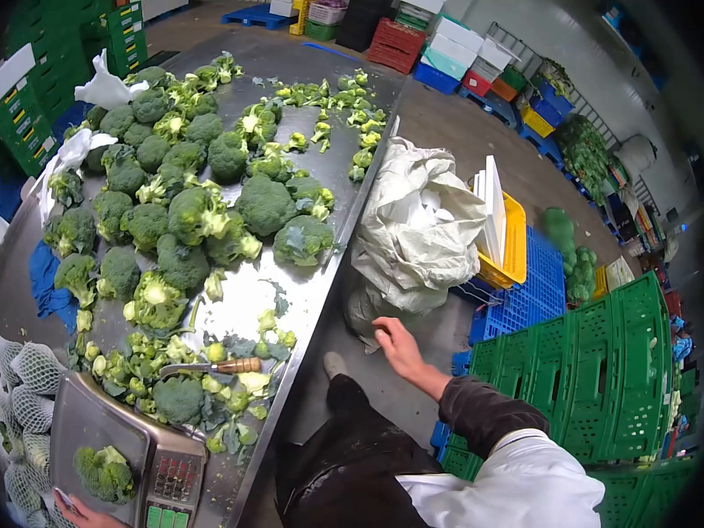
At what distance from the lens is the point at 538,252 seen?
1.94 m

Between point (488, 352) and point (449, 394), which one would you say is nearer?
point (449, 394)

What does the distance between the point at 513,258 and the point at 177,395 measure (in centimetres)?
169.0

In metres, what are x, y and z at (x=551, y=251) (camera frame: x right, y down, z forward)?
(1.881, -0.117, 2.031)

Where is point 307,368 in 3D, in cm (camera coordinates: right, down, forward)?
(-19.7, 47.6, 115.4)

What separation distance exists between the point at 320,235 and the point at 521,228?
146.6 centimetres

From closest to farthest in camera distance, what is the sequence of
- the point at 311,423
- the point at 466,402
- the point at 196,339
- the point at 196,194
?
the point at 466,402 < the point at 196,194 < the point at 196,339 < the point at 311,423

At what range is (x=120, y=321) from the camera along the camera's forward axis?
1.384ft

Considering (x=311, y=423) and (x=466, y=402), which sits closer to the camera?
(x=466, y=402)

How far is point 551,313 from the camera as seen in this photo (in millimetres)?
1702

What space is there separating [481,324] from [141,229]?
176.7 centimetres

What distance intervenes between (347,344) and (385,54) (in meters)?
3.33

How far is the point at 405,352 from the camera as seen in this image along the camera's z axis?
47.7cm

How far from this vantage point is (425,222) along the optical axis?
1.04 meters

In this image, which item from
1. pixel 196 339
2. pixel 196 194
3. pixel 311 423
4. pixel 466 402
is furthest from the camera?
pixel 311 423

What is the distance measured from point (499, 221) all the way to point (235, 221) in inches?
66.45

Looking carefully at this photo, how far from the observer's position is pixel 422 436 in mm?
1248

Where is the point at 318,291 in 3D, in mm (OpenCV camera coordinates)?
(-73, 60, 587)

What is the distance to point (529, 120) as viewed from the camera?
2997 millimetres

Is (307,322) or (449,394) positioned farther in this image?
(307,322)

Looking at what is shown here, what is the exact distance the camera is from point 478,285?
1.37 m

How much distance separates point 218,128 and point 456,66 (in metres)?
3.09

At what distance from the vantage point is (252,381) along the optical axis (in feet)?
1.48
